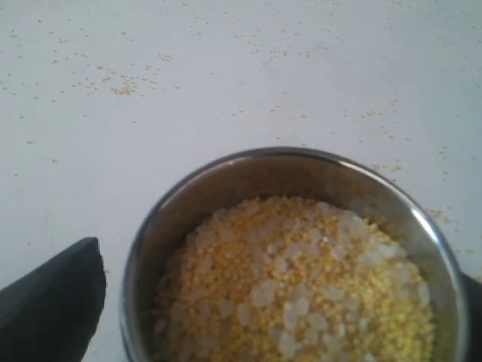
Prompt: Which is horizontally closer to the image's left edge, the grains located at (301, 286) or the cup located at (227, 170)?
Response: the cup

Prompt: Scanning the photo from top to bottom, which of the grains located at (301, 286) or the cup located at (227, 170) would you reach last?
Response: the grains

Prompt: Turn the picture upside down. Is the grains located at (301, 286) now to the right or left of the cup located at (227, 170)?
Response: left

